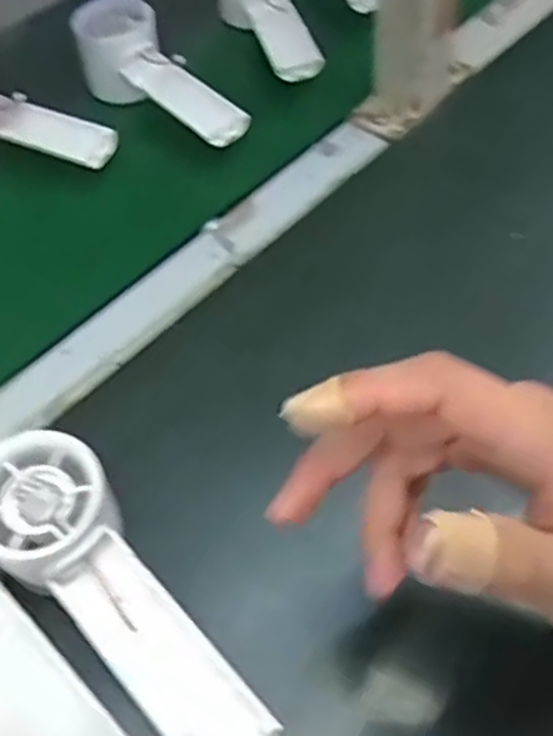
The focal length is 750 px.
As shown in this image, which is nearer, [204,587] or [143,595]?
[143,595]

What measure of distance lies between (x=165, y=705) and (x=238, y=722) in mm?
28

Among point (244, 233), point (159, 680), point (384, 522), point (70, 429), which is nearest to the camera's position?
point (384, 522)

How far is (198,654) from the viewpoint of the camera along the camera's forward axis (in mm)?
295

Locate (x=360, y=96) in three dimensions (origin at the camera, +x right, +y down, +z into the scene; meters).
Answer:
(0.063, -0.204, 0.562)

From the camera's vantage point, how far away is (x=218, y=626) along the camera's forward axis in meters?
0.563

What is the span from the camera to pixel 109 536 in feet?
1.054

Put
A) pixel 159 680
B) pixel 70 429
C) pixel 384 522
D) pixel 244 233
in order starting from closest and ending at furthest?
pixel 384 522 < pixel 159 680 < pixel 244 233 < pixel 70 429

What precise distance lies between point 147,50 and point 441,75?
0.683 ft

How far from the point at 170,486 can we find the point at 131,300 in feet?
0.533

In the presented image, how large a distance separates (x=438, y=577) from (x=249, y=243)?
1.006ft

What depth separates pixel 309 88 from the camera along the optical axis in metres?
0.556

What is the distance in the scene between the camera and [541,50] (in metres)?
0.553

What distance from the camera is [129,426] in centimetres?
54.3

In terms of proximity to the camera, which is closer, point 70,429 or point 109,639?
point 109,639

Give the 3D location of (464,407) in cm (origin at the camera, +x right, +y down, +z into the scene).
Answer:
(5.1, 1.1, 21.3)

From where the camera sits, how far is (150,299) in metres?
0.463

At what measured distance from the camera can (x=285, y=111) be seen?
22.07 inches

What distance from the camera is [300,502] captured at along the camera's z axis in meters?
0.243

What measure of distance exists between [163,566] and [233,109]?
328 mm

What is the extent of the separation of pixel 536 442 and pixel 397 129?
1.123ft

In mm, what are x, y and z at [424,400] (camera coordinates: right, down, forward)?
(40, 9, 212)

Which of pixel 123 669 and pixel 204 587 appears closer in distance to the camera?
pixel 123 669
